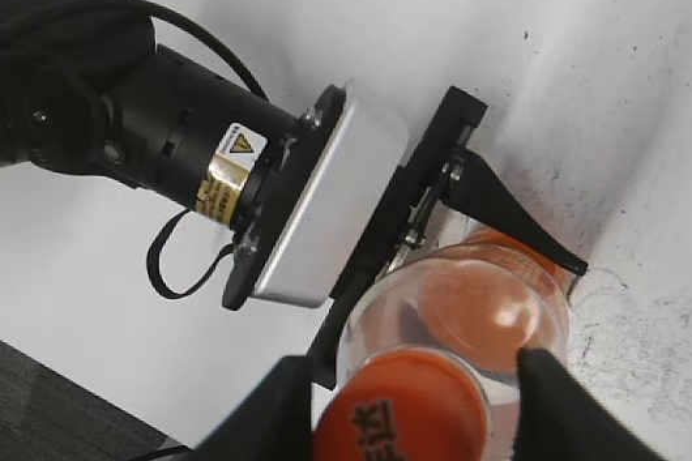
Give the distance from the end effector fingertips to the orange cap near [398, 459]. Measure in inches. 0.8 inches
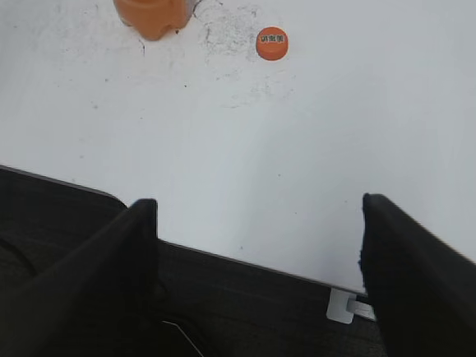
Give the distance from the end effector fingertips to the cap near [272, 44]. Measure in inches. 10.0 inches
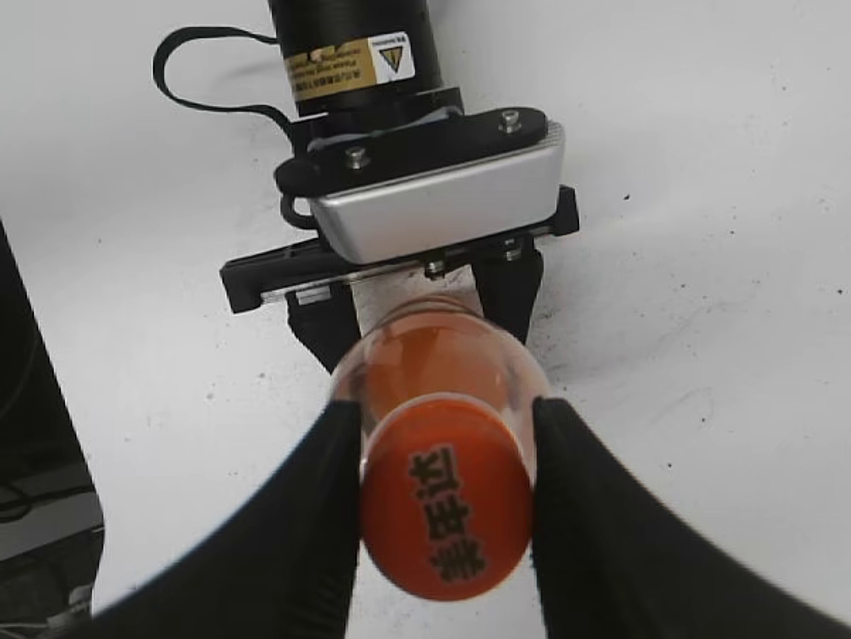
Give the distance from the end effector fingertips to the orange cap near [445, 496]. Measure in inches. 0.8 inches
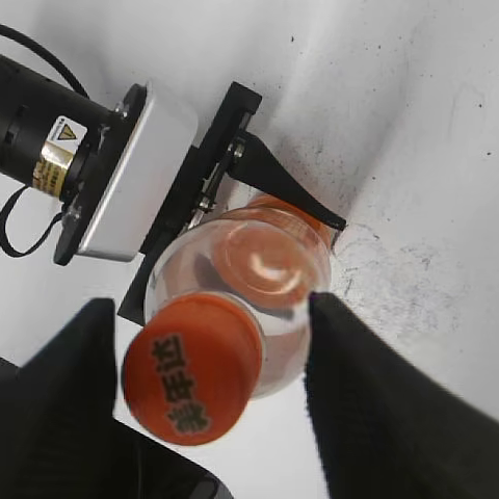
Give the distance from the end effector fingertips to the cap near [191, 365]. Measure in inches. 0.9 inches
